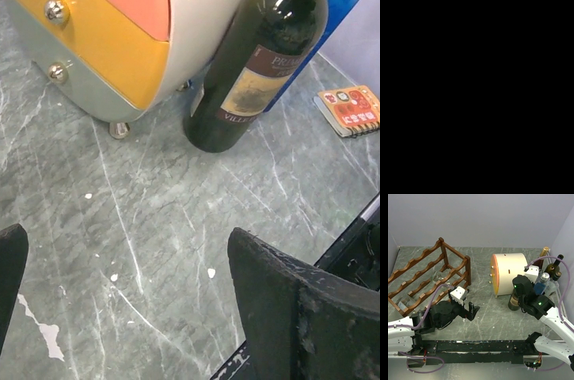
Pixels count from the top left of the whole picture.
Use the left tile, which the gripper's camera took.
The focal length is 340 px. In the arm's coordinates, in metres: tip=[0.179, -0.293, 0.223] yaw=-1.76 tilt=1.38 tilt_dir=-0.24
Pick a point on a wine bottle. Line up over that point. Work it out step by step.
Wine bottle: pixel (249, 71)
Spot straight below the gripper: (86, 310)
Offset right in the picture: about 0.121 m
Offset up in the picture: about 0.191 m
Picture right, in the arm's axes = (cos(yaw), sin(yaw)) = (cos(-1.76), sin(-1.76)) = (-0.188, -0.982)
Picture up, in the arm's axes = (-sin(yaw), cos(yaw)) = (0.982, -0.188)
Move = offset right * picture right + offset up * picture up = 0.121 * (-0.188, -0.982) + 0.191 * (0.982, -0.188) = (0.165, -0.155) m
Goal = tip + move = (0.179, -0.293) + (0.165, -0.155) = (0.344, -0.448) m
Length of the move = sqrt(0.165^2 + (-0.155)^2) = 0.226 m
Lined up before moving (within 0.02 m)? 0.226 >= 0.02, so no
